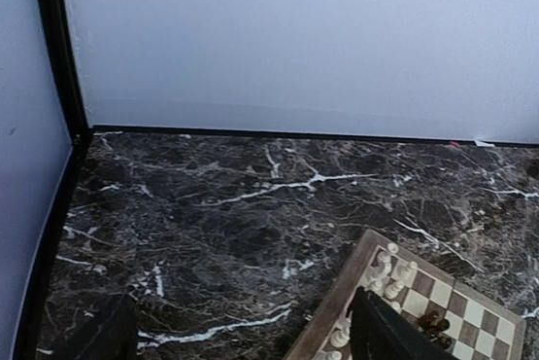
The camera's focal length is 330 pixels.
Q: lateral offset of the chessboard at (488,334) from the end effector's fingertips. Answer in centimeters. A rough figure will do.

31 cm to the right

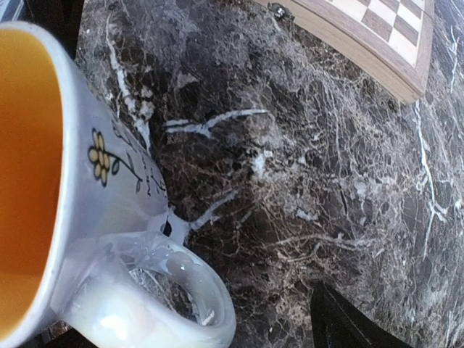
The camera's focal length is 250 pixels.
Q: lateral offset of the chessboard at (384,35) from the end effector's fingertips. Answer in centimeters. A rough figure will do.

14 cm to the right

